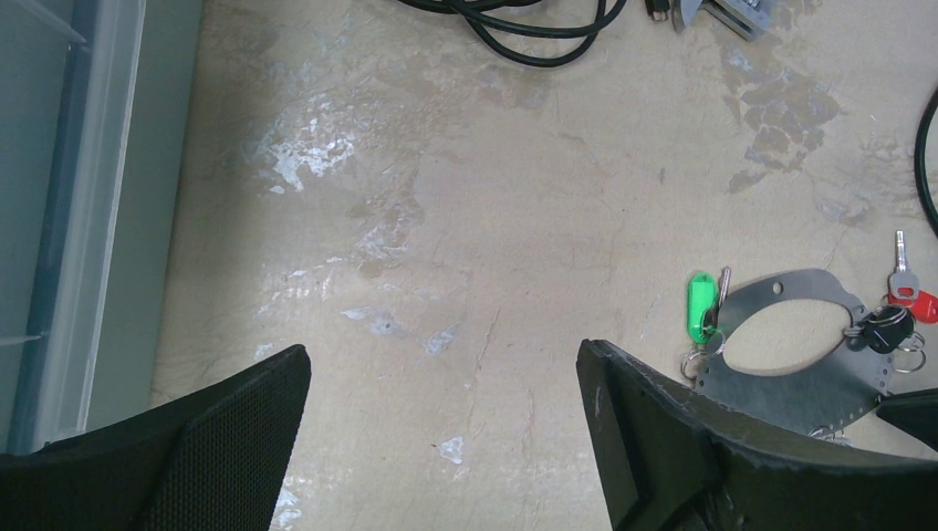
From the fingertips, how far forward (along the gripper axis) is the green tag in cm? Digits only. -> 13.1
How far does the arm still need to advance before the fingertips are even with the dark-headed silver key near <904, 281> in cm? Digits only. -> 15.2
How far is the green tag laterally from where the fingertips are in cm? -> 16.6 to the right
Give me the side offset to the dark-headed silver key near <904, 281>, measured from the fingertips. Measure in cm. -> 33.7 to the right
